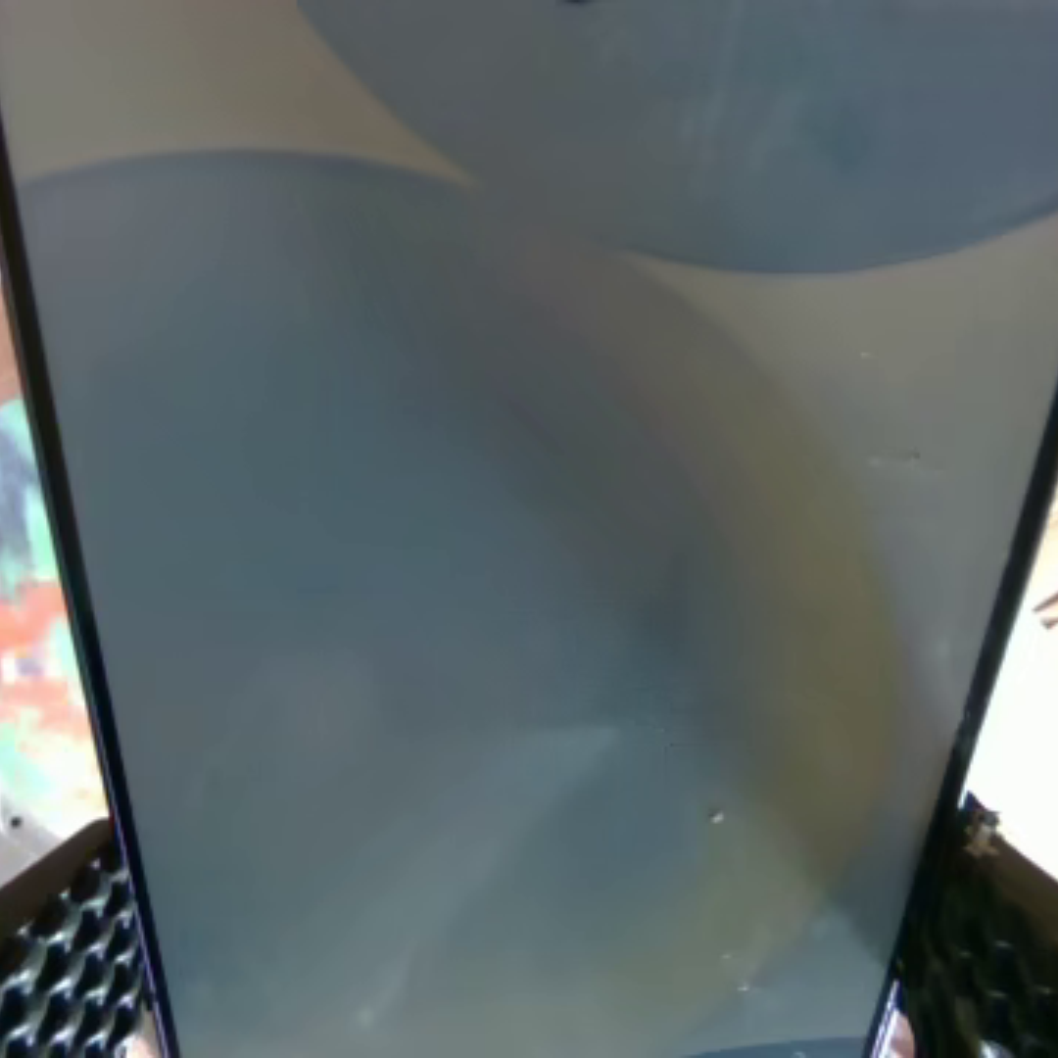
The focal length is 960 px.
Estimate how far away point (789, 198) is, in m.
0.061
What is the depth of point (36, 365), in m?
0.067
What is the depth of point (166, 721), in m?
0.080
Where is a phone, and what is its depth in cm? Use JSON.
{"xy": [559, 307], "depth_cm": 6.4}
